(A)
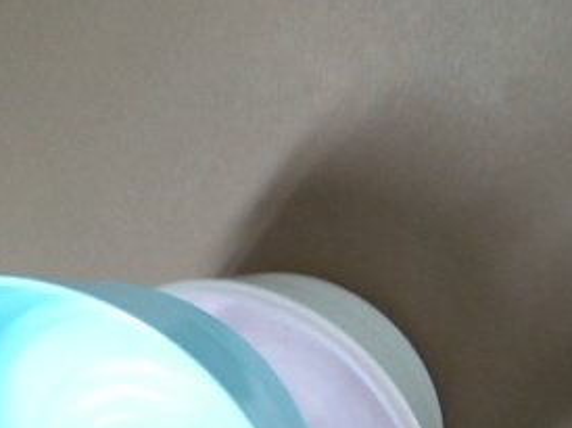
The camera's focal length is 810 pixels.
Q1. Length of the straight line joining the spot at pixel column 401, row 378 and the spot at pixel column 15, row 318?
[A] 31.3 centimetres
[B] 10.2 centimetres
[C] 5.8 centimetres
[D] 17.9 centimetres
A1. [B] 10.2 centimetres

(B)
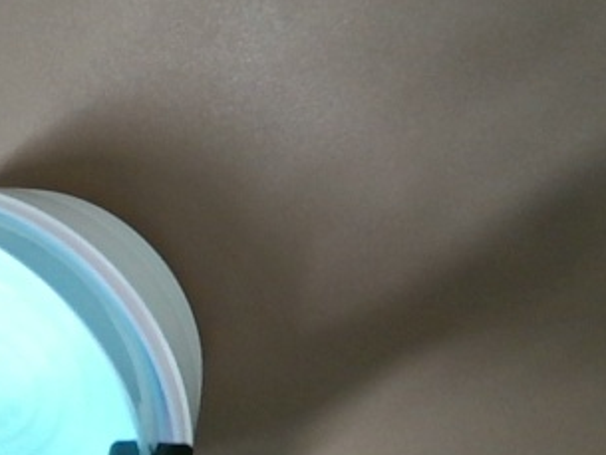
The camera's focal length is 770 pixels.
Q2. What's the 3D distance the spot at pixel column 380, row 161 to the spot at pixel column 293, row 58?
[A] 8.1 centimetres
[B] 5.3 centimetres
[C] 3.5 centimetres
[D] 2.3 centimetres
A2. [C] 3.5 centimetres

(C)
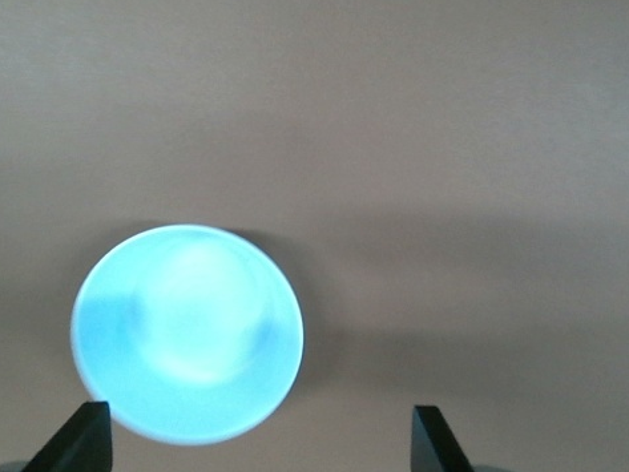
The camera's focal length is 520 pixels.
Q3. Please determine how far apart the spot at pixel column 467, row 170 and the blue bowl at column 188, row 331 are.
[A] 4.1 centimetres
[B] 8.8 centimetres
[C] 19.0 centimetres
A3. [C] 19.0 centimetres

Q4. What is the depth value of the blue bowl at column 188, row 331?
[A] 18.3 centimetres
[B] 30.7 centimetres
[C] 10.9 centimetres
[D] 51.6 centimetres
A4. [B] 30.7 centimetres

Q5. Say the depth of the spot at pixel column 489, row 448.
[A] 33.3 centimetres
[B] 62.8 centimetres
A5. [A] 33.3 centimetres

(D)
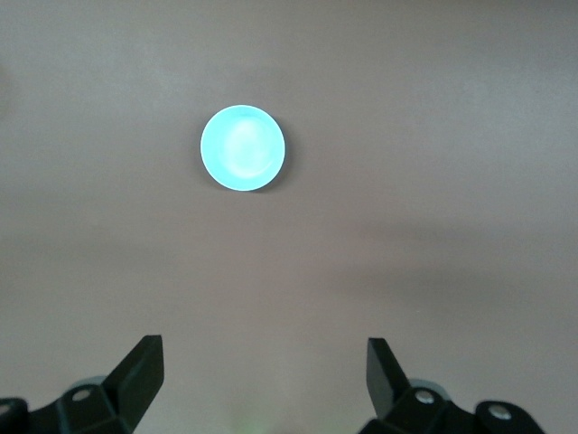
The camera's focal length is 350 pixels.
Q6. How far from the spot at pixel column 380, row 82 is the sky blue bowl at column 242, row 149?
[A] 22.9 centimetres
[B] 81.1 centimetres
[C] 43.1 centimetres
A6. [A] 22.9 centimetres

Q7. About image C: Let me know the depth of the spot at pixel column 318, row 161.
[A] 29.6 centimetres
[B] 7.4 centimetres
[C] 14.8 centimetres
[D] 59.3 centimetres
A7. [A] 29.6 centimetres

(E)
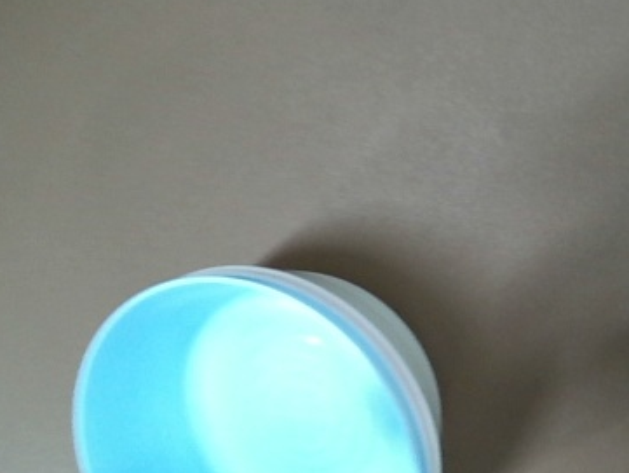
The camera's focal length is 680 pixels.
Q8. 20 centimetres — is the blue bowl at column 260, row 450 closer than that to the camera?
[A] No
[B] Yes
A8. [A] No

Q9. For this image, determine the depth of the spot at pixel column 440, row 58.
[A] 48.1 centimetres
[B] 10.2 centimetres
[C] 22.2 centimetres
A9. [C] 22.2 centimetres

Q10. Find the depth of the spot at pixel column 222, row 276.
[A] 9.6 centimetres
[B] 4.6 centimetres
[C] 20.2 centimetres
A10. [C] 20.2 centimetres

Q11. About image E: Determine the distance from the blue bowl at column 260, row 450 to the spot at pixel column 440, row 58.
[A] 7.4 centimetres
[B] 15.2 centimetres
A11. [B] 15.2 centimetres

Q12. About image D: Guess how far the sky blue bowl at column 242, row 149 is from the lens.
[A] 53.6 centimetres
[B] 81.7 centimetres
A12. [A] 53.6 centimetres

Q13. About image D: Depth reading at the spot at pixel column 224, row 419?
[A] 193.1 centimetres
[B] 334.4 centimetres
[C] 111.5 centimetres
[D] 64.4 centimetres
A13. [D] 64.4 centimetres

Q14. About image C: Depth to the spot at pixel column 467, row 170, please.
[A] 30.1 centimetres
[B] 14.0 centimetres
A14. [A] 30.1 centimetres

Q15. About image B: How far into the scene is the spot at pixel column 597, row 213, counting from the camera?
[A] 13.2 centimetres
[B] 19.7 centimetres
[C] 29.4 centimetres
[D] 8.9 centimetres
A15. [B] 19.7 centimetres

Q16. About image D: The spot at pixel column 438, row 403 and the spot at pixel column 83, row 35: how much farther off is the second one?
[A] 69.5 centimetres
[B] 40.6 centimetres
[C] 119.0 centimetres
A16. [B] 40.6 centimetres

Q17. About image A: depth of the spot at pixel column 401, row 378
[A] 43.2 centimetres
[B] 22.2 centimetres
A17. [B] 22.2 centimetres

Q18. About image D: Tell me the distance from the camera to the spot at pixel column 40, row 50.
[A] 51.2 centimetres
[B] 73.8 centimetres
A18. [A] 51.2 centimetres

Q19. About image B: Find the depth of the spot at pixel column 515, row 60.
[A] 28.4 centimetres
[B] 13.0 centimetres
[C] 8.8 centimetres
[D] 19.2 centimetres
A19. [D] 19.2 centimetres

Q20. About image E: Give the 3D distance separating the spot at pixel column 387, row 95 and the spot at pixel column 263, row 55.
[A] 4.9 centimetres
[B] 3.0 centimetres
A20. [A] 4.9 centimetres

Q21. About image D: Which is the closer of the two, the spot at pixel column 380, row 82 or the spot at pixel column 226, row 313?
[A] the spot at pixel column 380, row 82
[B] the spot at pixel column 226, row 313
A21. [A] the spot at pixel column 380, row 82

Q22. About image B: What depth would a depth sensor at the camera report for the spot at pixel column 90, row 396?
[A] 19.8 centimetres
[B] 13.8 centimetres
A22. [A] 19.8 centimetres

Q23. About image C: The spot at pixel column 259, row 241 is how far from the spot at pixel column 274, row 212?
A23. 1.9 centimetres

